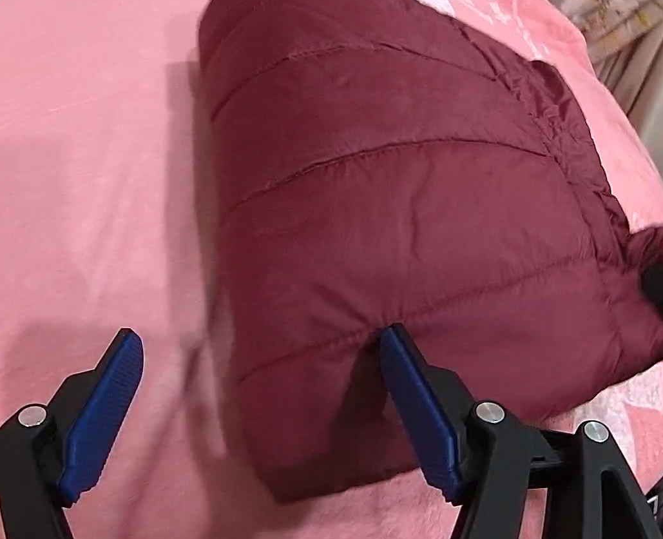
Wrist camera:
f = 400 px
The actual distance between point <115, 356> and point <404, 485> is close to 16.8 centimetres.
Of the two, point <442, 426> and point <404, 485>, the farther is point <404, 485>.
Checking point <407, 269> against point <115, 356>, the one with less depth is point <115, 356>.
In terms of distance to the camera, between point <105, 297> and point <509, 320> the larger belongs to point <105, 297>.
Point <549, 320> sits 14.0 centimetres from the camera.
